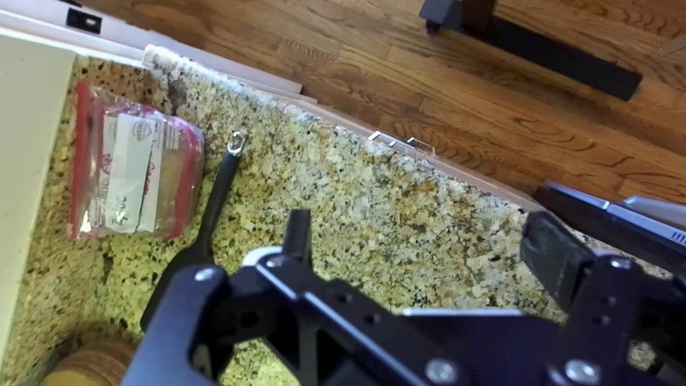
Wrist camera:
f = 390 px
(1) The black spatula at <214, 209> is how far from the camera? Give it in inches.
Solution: Depth: 22.0 inches.
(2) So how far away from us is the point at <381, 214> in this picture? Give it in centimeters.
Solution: Depth: 51.1 centimeters.
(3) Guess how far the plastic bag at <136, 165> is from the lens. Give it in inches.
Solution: Looks like 20.2 inches.
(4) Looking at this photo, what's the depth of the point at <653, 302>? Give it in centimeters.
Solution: 11.2 centimeters.
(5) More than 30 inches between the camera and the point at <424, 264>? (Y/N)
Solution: N.
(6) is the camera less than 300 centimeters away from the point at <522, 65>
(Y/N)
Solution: Y.
